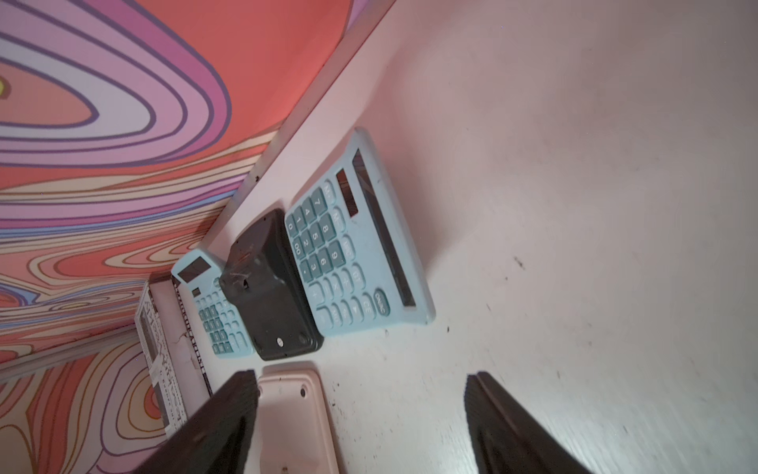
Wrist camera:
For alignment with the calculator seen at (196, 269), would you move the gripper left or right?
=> left
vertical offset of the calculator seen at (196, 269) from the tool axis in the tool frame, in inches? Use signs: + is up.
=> -4.3
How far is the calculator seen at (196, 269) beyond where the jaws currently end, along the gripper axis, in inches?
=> 9.4
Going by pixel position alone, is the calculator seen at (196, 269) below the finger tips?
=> no
